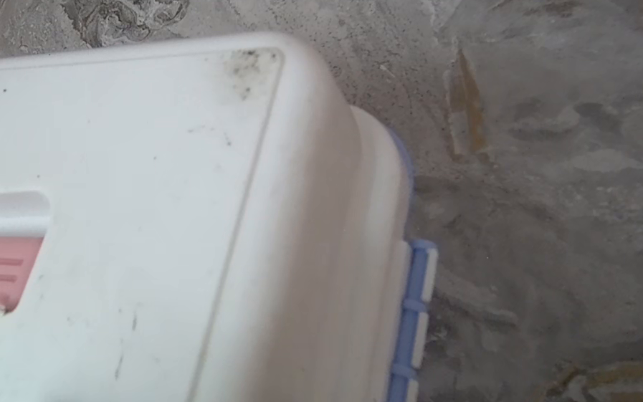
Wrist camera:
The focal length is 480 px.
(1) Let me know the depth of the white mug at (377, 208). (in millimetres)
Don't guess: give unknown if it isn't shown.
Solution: unknown
(2) Which one is more distant from the lens: the lid at (160, 222) or the spot at (411, 21)? Don't guess: give unknown if it isn't shown.
Solution: The spot at (411, 21)
